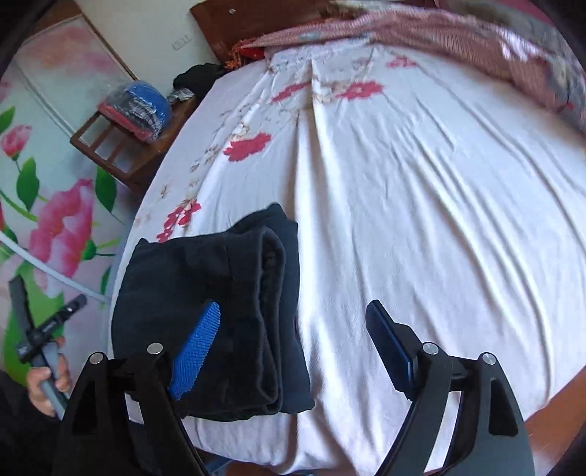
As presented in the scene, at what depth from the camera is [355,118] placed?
0.344 metres

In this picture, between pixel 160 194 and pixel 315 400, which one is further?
pixel 160 194

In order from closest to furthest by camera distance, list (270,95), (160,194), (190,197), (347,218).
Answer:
(347,218) < (190,197) < (160,194) < (270,95)

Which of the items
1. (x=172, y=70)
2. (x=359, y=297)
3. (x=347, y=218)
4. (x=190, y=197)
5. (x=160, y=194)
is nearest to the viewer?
(x=359, y=297)

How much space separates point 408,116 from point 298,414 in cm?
44.5

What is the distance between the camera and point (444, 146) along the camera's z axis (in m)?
0.249

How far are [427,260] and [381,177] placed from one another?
0.404ft

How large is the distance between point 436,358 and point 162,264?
0.309 meters

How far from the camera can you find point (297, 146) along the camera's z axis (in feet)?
1.166

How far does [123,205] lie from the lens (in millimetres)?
1201

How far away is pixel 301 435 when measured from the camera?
0.160 m

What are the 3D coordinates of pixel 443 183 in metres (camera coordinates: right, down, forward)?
(0.185, -0.076, 0.226)

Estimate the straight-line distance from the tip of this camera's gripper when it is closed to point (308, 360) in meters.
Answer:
0.095

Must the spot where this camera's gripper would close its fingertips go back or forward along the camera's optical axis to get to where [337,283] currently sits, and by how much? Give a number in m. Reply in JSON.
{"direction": "forward", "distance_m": 0.095}

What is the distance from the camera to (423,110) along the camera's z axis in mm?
299

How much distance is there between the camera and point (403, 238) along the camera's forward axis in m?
0.218

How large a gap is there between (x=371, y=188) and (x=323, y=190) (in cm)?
6.2

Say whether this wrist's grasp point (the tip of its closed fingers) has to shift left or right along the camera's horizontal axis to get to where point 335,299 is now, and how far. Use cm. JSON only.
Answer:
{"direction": "right", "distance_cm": 4.1}

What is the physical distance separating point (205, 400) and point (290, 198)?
0.260 meters

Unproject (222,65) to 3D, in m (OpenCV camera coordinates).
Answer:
(-0.435, -1.099, 1.006)

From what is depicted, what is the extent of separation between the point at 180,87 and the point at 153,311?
1.699 metres

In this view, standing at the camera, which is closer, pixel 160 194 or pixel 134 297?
pixel 134 297

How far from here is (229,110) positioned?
0.604m

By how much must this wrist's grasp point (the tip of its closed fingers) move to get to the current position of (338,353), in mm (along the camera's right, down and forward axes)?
(42, 65, 62)

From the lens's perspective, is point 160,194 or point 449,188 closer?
point 449,188

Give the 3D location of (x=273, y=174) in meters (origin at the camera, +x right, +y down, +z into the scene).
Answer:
(-0.031, -0.110, 0.343)

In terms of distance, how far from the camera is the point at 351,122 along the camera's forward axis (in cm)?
34.1
